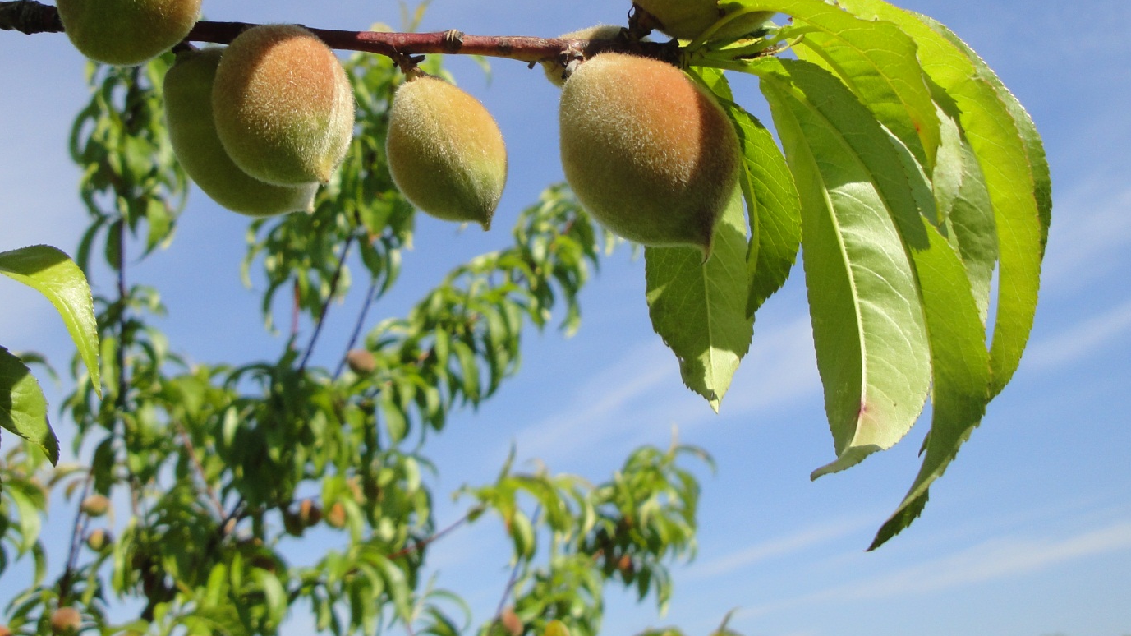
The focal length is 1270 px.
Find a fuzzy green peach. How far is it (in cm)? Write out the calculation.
Pixel: (647, 149)
Endpoints: (585, 62), (710, 250)
Apparent size = sqrt((710 - 585)^2 + (250 - 62)^2) = 226 px
Real size ≈ 4.4 cm
Distance from the camera = focal length * real size / apparent size = 1270 * 4.4 / 226 = 24.7 cm
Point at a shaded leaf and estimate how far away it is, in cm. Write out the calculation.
Pixel: (703, 305)
Endpoints: (712, 407), (733, 194)
Apparent size = sqrt((733 - 712)^2 + (407 - 194)^2) = 214 px
Real size ≈ 4.8 cm
Distance from the camera = focal length * real size / apparent size = 1270 * 4.8 / 214 = 28.5 cm
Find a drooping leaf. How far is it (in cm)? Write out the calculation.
Pixel: (852, 278)
Endpoints: (811, 68), (888, 447)
Apparent size = sqrt((888 - 811)^2 + (447 - 68)^2) = 387 px
Real size ≈ 7.5 cm
Distance from the camera = focal length * real size / apparent size = 1270 * 7.5 / 387 = 24.6 cm
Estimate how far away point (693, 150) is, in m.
0.24
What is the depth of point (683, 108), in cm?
24.6
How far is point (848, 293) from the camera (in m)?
0.24
